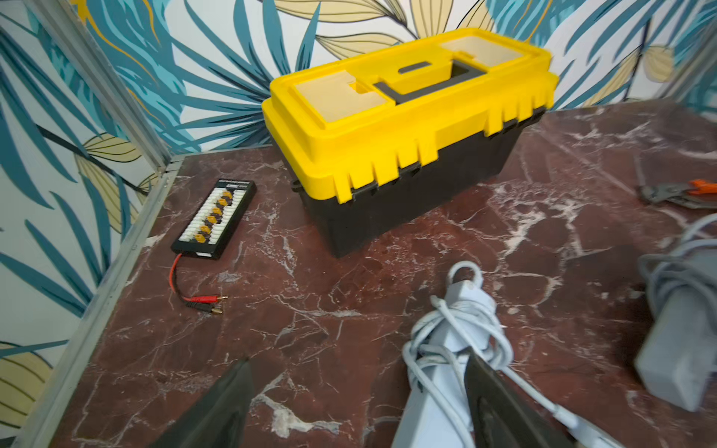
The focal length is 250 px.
axial distance tip to the strip near 434,404 (centimeters): 6.0
lateral correction for the strip near 434,404: right
